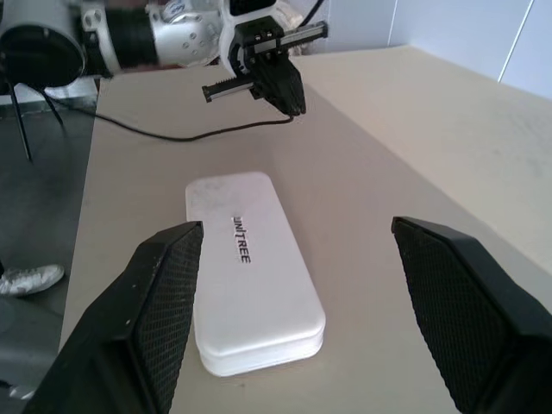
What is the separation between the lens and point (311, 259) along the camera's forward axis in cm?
30.1

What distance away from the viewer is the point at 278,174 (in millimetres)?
398

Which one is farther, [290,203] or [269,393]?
[290,203]

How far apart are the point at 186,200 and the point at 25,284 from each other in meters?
1.140

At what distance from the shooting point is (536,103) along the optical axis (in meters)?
0.581

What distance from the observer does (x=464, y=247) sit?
73 millimetres

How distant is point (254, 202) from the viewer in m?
0.321

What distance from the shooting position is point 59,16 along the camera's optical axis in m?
0.279

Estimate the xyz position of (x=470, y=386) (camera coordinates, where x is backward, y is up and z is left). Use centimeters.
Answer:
(-6.6, -3.5, -3.8)

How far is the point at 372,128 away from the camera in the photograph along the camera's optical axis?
49.9 cm

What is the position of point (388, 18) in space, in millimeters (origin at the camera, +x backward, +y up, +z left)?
(-895, 498, -306)

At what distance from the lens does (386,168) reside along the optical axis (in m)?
0.417

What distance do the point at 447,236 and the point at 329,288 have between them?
209 mm

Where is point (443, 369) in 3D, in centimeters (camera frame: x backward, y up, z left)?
(-7.4, -3.6, -3.7)

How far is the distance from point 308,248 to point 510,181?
0.272 meters

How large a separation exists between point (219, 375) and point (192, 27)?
1.014ft

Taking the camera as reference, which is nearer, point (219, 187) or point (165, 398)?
point (165, 398)

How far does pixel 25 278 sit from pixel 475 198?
1.338 m

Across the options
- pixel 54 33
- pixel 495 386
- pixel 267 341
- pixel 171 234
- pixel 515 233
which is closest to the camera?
pixel 495 386

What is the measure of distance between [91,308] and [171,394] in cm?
2.6

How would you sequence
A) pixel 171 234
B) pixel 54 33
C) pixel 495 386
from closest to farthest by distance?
1. pixel 495 386
2. pixel 171 234
3. pixel 54 33

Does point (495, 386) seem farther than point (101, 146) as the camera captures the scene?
No

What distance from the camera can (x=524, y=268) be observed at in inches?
11.54
